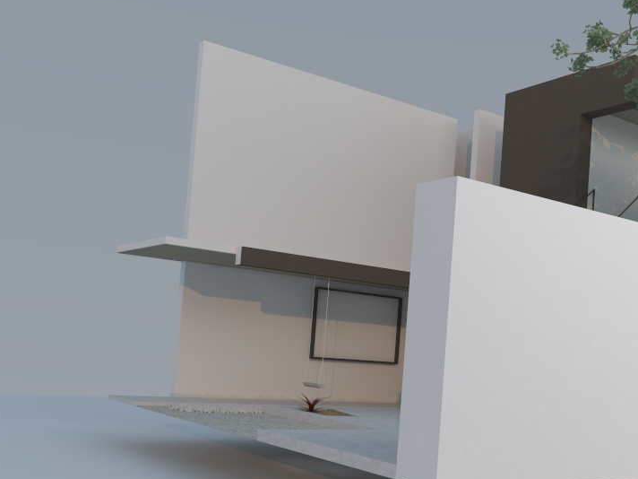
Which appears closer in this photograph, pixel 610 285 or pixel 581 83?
pixel 610 285

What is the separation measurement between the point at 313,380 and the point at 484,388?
27.1ft

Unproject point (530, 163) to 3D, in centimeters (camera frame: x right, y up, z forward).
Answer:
(367, 132, 1378)

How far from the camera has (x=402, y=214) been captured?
50.5ft

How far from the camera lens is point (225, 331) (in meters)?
13.2

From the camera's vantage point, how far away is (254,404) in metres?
12.1

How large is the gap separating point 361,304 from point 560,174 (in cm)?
425

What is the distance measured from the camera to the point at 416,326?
6.14 metres

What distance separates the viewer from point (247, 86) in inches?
543

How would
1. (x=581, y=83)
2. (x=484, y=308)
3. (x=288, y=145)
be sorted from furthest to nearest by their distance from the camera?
1. (x=288, y=145)
2. (x=581, y=83)
3. (x=484, y=308)

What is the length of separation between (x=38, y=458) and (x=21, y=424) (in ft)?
12.3

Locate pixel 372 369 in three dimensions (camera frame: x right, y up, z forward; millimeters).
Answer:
(1001, -2433, 14736)

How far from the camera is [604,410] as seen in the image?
6754 millimetres

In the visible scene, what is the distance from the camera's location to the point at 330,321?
14289 millimetres

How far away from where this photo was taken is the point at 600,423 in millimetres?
6718

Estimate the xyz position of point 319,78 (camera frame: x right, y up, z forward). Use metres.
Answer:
(0.02, 2.86, 14.58)

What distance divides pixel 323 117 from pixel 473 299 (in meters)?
9.03

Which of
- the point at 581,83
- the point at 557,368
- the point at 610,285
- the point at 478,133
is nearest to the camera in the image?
the point at 557,368

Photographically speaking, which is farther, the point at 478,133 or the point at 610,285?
the point at 478,133

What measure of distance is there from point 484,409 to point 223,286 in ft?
25.7

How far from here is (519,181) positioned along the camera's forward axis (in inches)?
548

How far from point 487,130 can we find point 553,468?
10.2m

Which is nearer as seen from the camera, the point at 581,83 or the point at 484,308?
the point at 484,308
